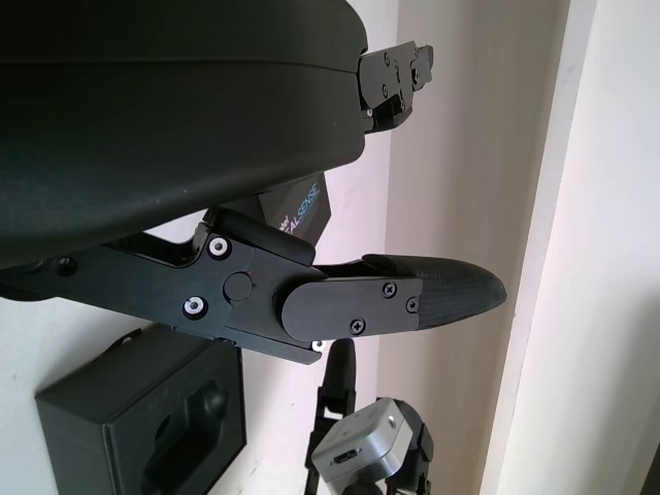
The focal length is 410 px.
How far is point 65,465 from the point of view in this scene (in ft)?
0.480

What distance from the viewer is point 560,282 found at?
519 mm

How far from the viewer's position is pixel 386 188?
0.533m

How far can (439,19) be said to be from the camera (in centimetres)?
46.1

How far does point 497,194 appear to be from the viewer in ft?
1.652

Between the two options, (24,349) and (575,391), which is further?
(575,391)

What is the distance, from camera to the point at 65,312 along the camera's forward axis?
148 millimetres

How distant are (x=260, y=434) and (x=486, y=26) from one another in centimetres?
47.6

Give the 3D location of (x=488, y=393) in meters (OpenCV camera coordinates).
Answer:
(0.230, 0.219, 0.587)

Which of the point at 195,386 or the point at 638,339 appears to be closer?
the point at 195,386

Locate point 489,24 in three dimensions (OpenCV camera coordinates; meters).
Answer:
(0.178, -0.246, 0.451)

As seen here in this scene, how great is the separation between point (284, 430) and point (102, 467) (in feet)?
0.767

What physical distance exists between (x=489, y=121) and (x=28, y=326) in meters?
0.484

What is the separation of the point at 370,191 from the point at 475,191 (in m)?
0.140

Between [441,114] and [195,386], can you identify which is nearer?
[195,386]

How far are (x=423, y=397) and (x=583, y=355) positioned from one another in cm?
23.0

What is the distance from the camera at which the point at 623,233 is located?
48.8 centimetres

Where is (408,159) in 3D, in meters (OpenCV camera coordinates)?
(0.101, -0.108, 0.520)

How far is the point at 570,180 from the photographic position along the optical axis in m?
0.479

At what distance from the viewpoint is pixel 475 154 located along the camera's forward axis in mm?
496

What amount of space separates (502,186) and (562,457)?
1.401 feet
